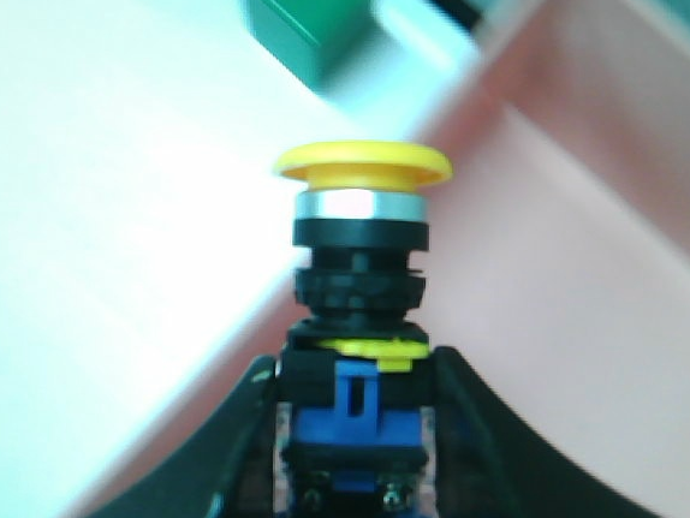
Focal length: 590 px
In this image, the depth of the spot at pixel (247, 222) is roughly 29 centimeters.
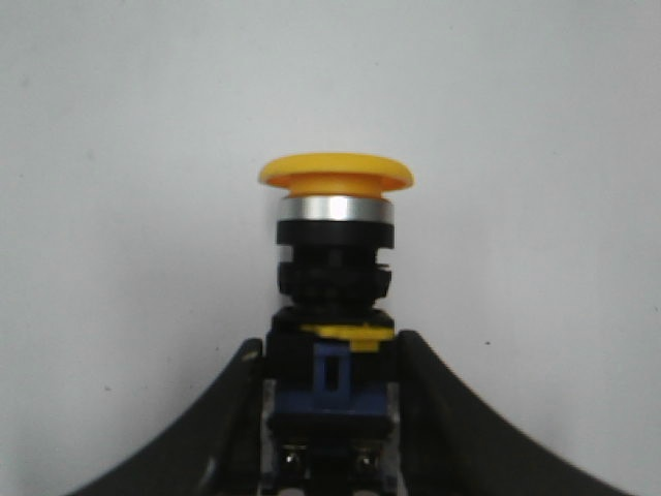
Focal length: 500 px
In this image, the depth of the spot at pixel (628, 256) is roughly 16 centimeters.
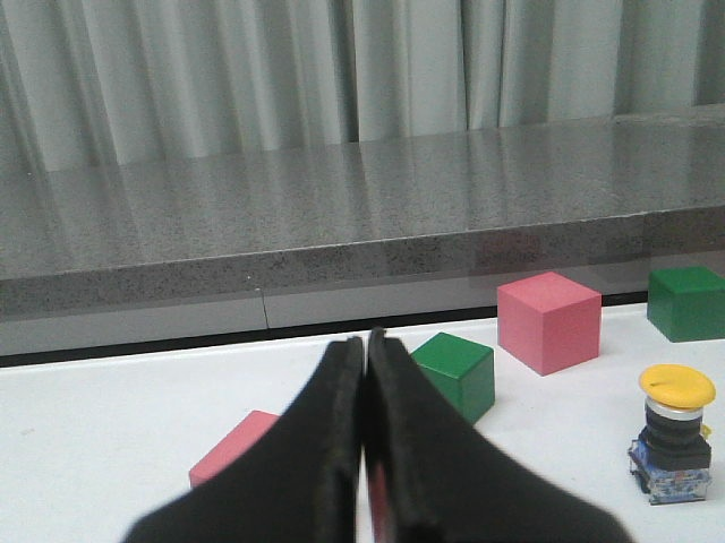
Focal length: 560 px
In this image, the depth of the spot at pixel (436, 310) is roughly 57 centimeters.
